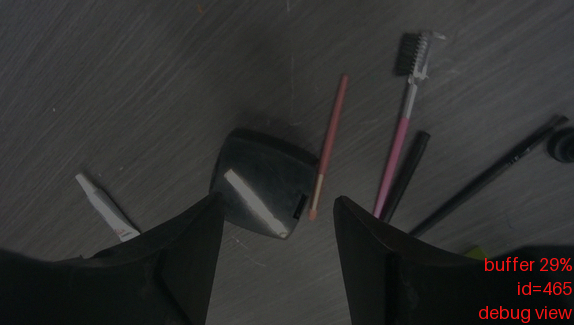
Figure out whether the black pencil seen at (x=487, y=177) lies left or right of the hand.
right
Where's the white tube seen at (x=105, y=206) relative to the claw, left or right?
left
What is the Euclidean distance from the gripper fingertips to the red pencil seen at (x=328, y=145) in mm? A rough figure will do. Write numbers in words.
sixty-five millimetres
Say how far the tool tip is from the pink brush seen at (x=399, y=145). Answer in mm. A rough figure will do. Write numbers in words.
ninety-two millimetres
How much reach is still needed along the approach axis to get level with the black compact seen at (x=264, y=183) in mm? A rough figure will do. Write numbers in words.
thirty-four millimetres
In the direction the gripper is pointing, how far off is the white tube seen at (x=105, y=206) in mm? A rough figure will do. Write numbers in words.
forty-five millimetres
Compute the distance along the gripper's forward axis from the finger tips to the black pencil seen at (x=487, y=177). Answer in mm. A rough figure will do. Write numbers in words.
thirty-three millimetres
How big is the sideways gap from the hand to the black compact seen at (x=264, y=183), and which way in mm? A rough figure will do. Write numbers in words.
ten millimetres to the left
